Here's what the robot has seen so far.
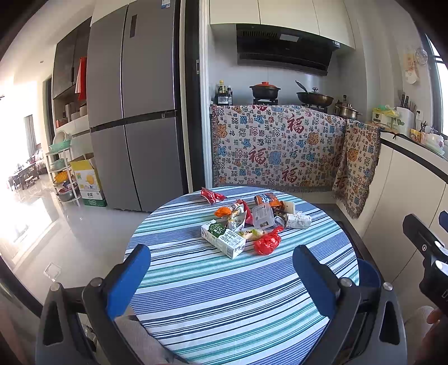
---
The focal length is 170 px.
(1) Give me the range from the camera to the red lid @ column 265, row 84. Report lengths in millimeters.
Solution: roughly 1150 mm
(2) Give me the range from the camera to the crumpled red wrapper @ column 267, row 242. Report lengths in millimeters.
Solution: roughly 415 mm
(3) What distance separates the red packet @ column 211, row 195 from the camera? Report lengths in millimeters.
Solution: roughly 611 mm
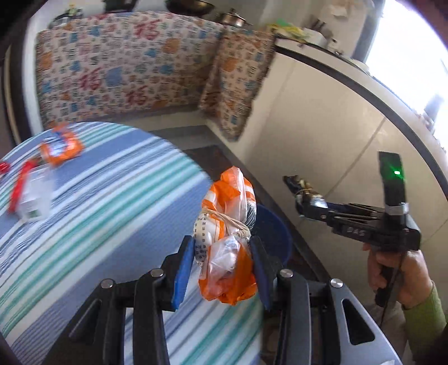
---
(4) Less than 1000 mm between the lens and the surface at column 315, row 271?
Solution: yep
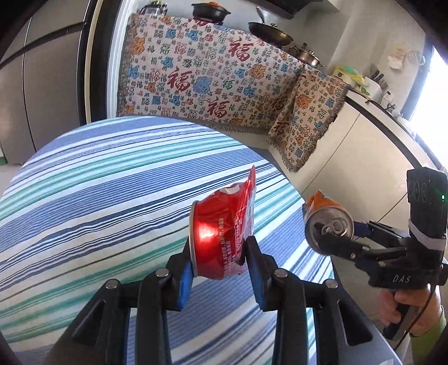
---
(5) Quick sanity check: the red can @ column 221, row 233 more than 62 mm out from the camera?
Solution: yep
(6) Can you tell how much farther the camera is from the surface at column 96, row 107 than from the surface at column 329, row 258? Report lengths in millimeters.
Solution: roughly 321 mm
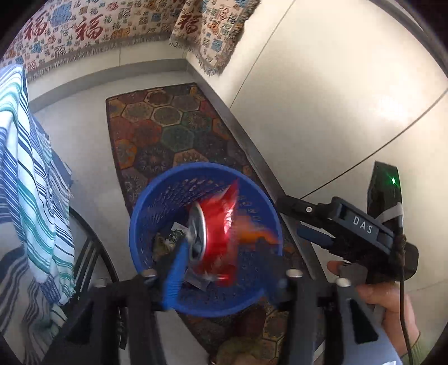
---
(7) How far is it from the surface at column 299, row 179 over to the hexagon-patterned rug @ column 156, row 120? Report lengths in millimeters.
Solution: roughly 572 mm
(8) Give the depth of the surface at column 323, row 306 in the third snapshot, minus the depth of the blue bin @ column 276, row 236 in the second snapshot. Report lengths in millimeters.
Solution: -514 mm
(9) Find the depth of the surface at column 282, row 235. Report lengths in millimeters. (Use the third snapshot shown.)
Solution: roughly 283 mm
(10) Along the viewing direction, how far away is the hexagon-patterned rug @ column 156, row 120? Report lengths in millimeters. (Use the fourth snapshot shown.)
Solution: roughly 615 mm
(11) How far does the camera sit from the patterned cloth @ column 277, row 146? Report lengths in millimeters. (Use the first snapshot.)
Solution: roughly 1075 mm
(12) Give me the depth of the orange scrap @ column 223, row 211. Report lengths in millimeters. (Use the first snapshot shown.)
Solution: roughly 515 mm
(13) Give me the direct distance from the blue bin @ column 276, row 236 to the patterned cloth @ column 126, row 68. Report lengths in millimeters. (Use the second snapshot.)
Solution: roughly 974 mm
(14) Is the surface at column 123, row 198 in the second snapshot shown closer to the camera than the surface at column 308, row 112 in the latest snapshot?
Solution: yep
